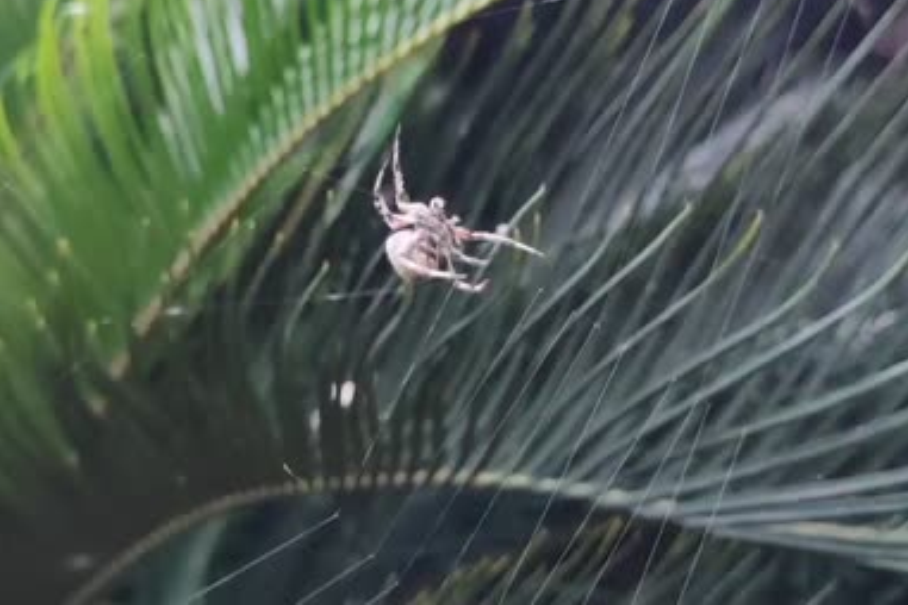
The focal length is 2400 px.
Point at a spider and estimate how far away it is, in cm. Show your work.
Location: (430, 234)
Endpoints: (375, 189), (487, 282)
Size in pixels = sqrt((487 - 375)^2 + (282 - 189)^2) = 146 px
Real size: about 2.1 cm
Depth = focal length * real size / size in pixels = 2400 * 2.1 / 146 = 34.5 cm
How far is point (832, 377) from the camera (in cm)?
32.0
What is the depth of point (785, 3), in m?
0.32
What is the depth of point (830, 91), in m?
0.32
